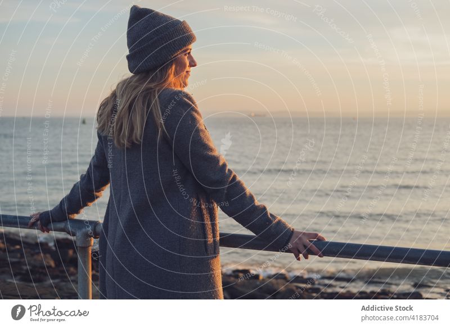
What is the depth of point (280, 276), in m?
10.02
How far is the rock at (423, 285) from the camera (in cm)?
962.5
